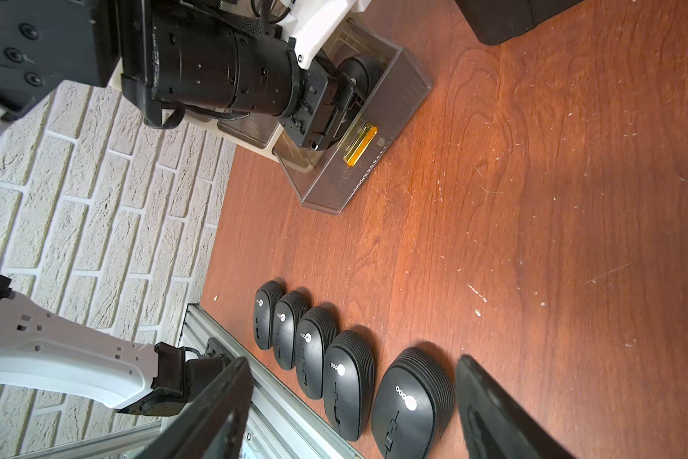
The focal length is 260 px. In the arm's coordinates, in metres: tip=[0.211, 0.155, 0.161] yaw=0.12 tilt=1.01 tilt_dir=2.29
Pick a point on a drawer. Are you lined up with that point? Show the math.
Drawer: at (354, 184)
Where the gripper would land if lowered straight down: (487, 342)
Offset right in the picture ≈ -0.131 m
Offset up in the picture ≈ 0.166 m
Picture right, in the arm's axes = (cos(yaw), sin(yaw)) = (cos(0.12), sin(0.12)) = (0.993, 0.120)
Picture up, in the arm's axes = (-sin(yaw), cos(yaw)) = (-0.120, 0.993)
Move = offset right × picture right + offset up × picture up = -0.131 × (0.993, 0.120) + 0.166 × (-0.120, 0.993) = (-0.150, 0.149) m
Goal = tip + move = (0.211, 0.155) + (-0.150, 0.149) = (0.061, 0.304) m
Length of the move = √((-0.150)² + 0.149²) = 0.211 m
Lined up (within 0.02 m)? 0.211 ≥ 0.02, so no
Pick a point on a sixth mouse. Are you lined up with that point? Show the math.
Sixth mouse: at (363, 67)
Where the gripper would land if lowered straight down: (487, 342)
Offset right in the picture ≈ -0.061 m
Offset up in the picture ≈ 0.239 m
Picture right, in the arm's axes = (cos(yaw), sin(yaw)) = (cos(0.12), sin(0.12)) = (0.993, 0.120)
Picture up, in the arm's axes = (-sin(yaw), cos(yaw)) = (-0.120, 0.993)
Move = offset right × picture right + offset up × picture up = -0.061 × (0.993, 0.120) + 0.239 × (-0.120, 0.993) = (-0.089, 0.230) m
Goal = tip + move = (0.211, 0.155) + (-0.089, 0.230) = (0.122, 0.385) m
Length of the move = √((-0.089)² + 0.230²) = 0.247 m
Lined up (within 0.02 m)? 0.247 ≥ 0.02, so no
